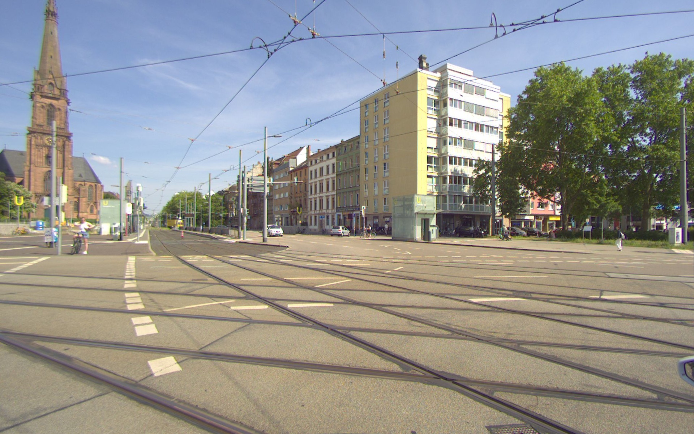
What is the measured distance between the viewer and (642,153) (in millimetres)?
37610

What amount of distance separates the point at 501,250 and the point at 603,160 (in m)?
26.1

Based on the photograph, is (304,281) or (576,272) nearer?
(304,281)

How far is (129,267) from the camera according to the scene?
12808mm

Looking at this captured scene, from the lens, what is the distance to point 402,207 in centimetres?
3488

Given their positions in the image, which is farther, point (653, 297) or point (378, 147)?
point (378, 147)

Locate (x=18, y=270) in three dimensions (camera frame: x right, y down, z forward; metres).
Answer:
(-11.18, 1.64, 12.00)

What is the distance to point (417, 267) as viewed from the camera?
505 inches

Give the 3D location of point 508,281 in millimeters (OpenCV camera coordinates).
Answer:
(4263, 1602, 9538)

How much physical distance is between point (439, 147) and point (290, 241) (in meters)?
31.6

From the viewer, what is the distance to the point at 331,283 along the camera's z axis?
9.24 metres

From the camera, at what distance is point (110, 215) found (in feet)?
143

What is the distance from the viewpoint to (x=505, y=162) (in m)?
45.9

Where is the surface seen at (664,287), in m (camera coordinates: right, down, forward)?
(7.70, 1.60, 8.71)

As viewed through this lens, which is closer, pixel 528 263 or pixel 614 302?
pixel 614 302

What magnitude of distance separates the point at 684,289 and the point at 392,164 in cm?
4765

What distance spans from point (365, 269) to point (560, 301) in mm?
6513

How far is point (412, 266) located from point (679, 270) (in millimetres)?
8898

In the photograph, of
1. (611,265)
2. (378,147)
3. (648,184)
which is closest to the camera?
(611,265)

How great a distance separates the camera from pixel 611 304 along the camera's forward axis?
689cm

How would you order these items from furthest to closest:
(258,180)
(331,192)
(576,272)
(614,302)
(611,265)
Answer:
1. (331,192)
2. (258,180)
3. (611,265)
4. (576,272)
5. (614,302)

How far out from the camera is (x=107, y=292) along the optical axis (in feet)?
27.2

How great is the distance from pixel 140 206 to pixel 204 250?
13.6m
